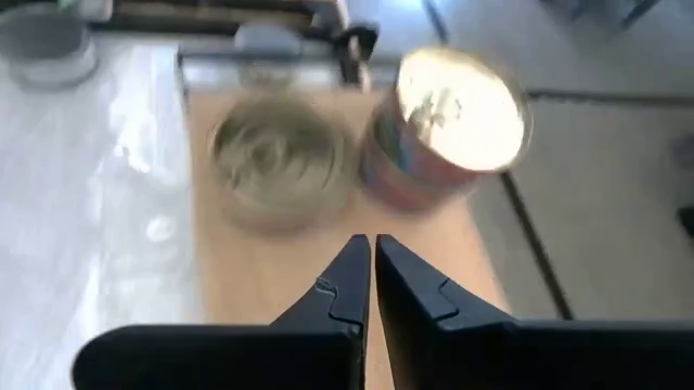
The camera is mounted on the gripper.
[request] Find the distance between the surface at x=297, y=30 and the camera.
[reply] 51 cm
[request] Judge whether the surface at x=586, y=185 lies more than 330 cm away from the camera. Return a boolean.
[reply] false
[request] Say how far the surface at x=473, y=20 is from the surface at x=653, y=250.
[reply] 170 cm
[request] What's the depth to the surface at x=441, y=212?
[reply] 27 cm
[request] Taking 500 cm as the threshold, is the surface at x=473, y=20 beyond it from the camera? Return a boolean.
[reply] false
[request] Need the closer of the surface at x=540, y=34 and the surface at x=56, y=17 to the camera.
[reply] the surface at x=56, y=17
[request] If I'm looking through this camera, how far away is the surface at x=653, y=250?
[reply] 180 cm
